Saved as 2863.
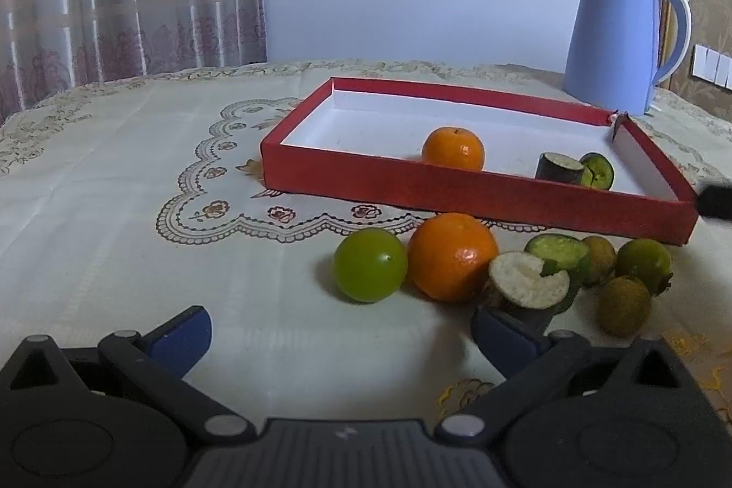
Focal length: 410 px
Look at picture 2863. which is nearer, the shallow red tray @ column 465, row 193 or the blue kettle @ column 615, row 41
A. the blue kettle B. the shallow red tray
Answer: B
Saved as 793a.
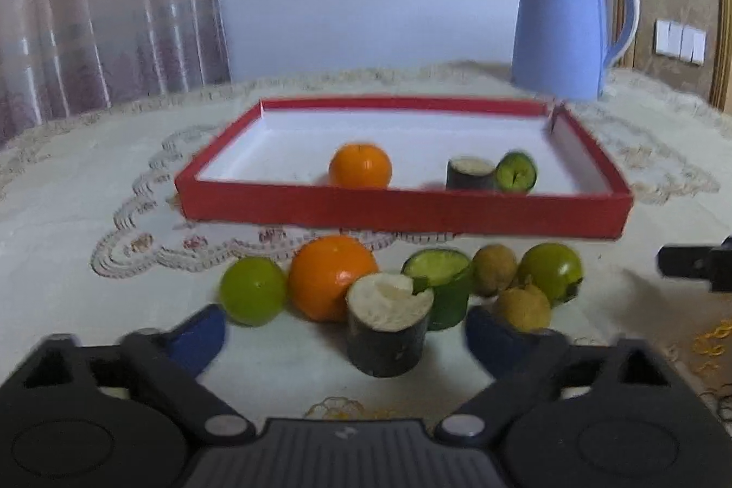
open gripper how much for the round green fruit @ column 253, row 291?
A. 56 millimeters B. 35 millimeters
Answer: B
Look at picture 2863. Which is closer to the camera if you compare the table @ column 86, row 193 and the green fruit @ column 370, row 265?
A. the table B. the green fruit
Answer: B
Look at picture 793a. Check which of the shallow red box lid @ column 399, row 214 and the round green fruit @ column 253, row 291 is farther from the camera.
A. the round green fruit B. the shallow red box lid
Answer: B
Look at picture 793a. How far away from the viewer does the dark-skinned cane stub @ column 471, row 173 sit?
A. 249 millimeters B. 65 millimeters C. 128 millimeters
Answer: A
